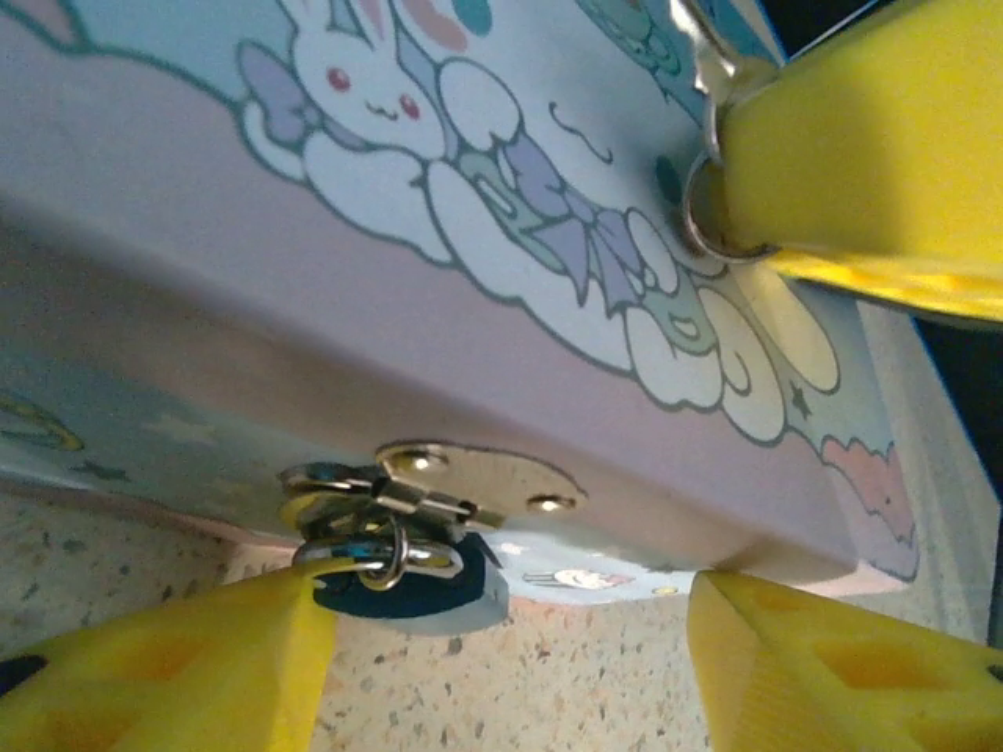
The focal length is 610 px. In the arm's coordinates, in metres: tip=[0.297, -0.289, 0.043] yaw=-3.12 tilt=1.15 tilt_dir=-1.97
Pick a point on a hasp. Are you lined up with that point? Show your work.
Hasp: pixel (470, 478)
Spot straight below the gripper: (509, 599)
Offset right in the image: about -0.030 m
Offset up in the image: about 0.005 m
Image right, in the arm's axes = (cos(yaw), sin(yaw)) = (cos(-3.12), sin(-3.12)) = (-1.000, -0.022)
Image up, in the arm's axes = (-sin(yaw), cos(yaw)) = (0.022, -1.000)
Move = offset right * image right + offset up * image up = -0.030 * (-1.000, -0.022) + 0.005 * (0.022, -1.000) = (0.030, -0.004) m
New position = tip + move = (0.297, -0.289) + (0.030, -0.004) = (0.327, -0.293) m
Length of the move = sqrt(0.030^2 + (-0.004)^2) = 0.030 m
Lined up (within 0.02 m)? 0.030 >= 0.02, so no
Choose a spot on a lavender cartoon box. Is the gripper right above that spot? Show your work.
Lavender cartoon box: pixel (470, 235)
Spot straight below the gripper: (509, 599)
Offset right in the image: about -0.042 m
Offset up in the image: about 0.021 m
Image right, in the arm's axes = (cos(yaw), sin(yaw)) = (cos(-3.12), sin(-3.12)) = (-1.000, -0.022)
Image up, in the arm's axes = (-sin(yaw), cos(yaw)) = (0.022, -1.000)
Move = offset right * image right + offset up * image up = -0.042 * (-1.000, -0.022) + 0.021 * (0.022, -1.000) = (0.042, -0.020) m
New position = tip + move = (0.297, -0.289) + (0.042, -0.020) = (0.339, -0.309) m
Length of the move = sqrt(0.042^2 + (-0.020)^2) = 0.047 m
Lined up (within 0.02 m)? 0.047 >= 0.02, so no
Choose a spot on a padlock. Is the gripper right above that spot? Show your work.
Padlock: pixel (381, 552)
Spot straight below the gripper: (509, 599)
Offset right in the image: about -0.027 m
Offset up in the image: about 0.002 m
Image right, in the arm's axes = (cos(yaw), sin(yaw)) = (cos(-3.12), sin(-3.12)) = (-1.000, -0.022)
Image up, in the arm's axes = (-sin(yaw), cos(yaw)) = (0.022, -1.000)
Move = offset right * image right + offset up * image up = -0.027 * (-1.000, -0.022) + 0.002 * (0.022, -1.000) = (0.027, -0.001) m
New position = tip + move = (0.297, -0.289) + (0.027, -0.001) = (0.324, -0.290) m
Length of the move = sqrt(0.027^2 + (-0.001)^2) = 0.027 m
Lined up (within 0.02 m)? 0.027 >= 0.02, so no
